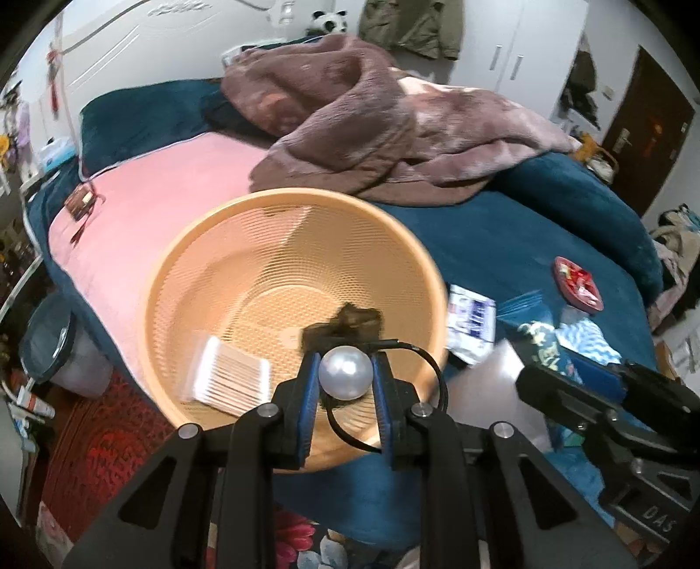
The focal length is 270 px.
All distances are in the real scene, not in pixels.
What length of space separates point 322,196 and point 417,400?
25.6 centimetres

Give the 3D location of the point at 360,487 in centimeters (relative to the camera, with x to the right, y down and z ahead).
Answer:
(1.1, 19.2, 21.1)

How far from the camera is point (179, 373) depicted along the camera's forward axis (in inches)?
7.60

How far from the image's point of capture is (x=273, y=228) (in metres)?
0.313

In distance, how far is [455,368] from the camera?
290mm

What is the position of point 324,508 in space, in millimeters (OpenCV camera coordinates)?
(-24, 213, 198)

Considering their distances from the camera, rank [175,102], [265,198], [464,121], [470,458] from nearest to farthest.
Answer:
[470,458] → [265,198] → [464,121] → [175,102]

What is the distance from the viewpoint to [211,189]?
1.568ft

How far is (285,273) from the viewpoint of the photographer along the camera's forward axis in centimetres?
34.5

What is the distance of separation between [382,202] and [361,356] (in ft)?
1.427

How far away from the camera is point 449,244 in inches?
17.51

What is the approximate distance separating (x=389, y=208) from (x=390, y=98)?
209mm

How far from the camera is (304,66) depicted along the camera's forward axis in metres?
0.452

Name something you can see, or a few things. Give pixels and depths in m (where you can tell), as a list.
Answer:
- dark scrunchie (350, 324): 0.277 m
- brown blanket (372, 114): 0.376 m
- pearl bead hair tie (344, 372)
- orange mesh basket (210, 245)

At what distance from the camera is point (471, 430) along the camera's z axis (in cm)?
7.4

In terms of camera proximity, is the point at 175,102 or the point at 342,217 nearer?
the point at 342,217

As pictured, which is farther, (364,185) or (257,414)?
(364,185)

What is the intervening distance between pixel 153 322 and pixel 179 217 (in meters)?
0.309
